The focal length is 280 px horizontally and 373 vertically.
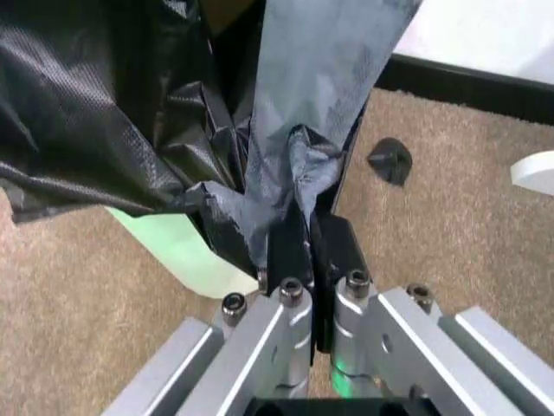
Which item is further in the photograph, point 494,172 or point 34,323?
point 494,172

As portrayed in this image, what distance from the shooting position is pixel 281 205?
133 millimetres

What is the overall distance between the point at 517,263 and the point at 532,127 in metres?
0.195

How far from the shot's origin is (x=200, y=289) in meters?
0.337

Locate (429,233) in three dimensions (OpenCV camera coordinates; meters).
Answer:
(0.221, 0.024, 0.398)

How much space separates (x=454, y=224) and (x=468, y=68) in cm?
19.2

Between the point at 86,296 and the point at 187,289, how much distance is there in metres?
0.133

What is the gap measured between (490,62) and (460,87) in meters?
0.044

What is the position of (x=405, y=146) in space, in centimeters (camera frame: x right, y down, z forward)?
(21.2, -7.8, 45.3)

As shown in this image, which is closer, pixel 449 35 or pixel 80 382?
pixel 80 382

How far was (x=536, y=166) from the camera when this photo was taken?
1.301 feet

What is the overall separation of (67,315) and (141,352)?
0.112 metres

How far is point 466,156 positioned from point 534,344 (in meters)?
0.214

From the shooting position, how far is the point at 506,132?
0.454 m

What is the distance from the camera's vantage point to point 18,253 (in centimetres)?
39.0

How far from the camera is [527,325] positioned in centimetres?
34.8

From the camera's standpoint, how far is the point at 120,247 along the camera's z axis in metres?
0.393

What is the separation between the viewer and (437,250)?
38.9cm

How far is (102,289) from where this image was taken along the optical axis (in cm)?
36.9

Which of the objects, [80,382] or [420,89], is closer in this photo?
[80,382]

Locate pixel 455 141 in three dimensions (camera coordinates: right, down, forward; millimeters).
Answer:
(294, -85, 453)
